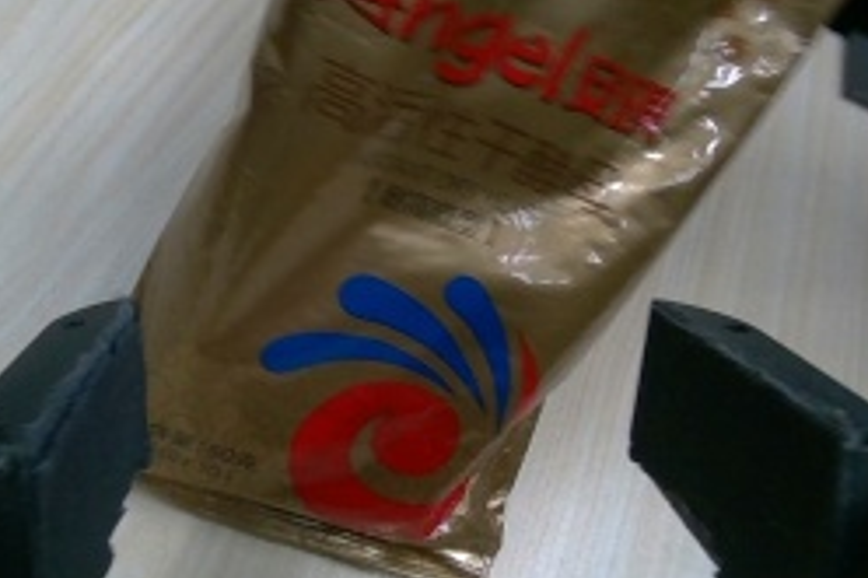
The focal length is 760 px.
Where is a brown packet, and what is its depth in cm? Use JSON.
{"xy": [540, 33], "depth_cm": 11.7}
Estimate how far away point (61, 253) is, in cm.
18.4
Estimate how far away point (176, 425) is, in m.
0.150
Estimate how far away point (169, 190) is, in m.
0.201
